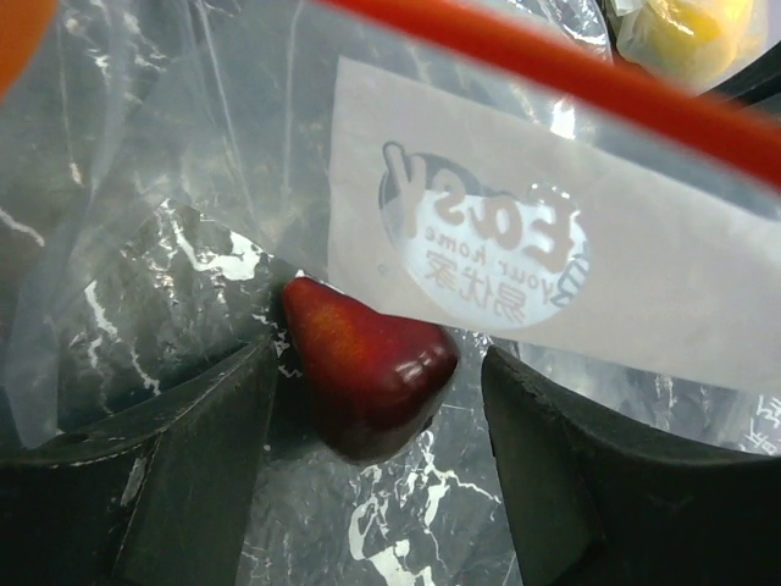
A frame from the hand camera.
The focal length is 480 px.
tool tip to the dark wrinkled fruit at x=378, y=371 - 0.6 in.
